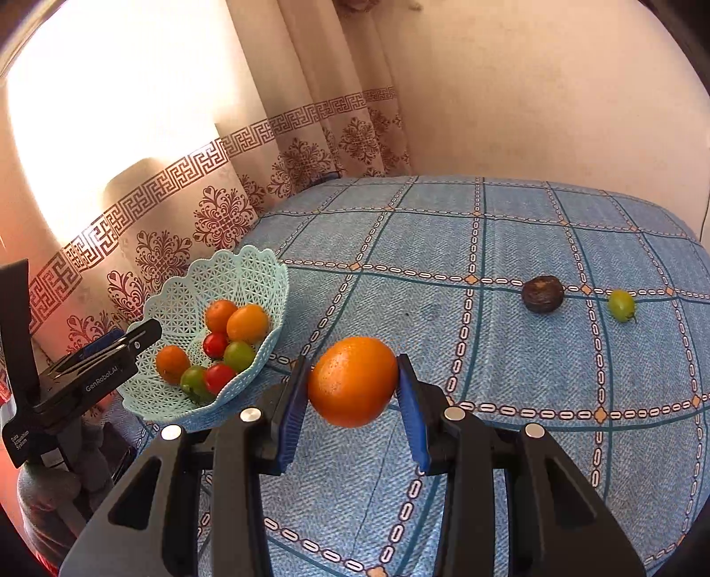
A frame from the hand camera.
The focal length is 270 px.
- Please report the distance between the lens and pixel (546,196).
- 13.0in
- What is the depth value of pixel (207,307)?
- 11.9in
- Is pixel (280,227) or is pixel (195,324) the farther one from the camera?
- pixel (280,227)
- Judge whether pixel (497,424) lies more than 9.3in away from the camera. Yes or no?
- no
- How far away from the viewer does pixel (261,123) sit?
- 17.1in
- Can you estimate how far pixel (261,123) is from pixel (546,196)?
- 20.5in
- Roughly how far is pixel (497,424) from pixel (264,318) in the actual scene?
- 8.3in
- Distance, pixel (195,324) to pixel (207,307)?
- 1.0in
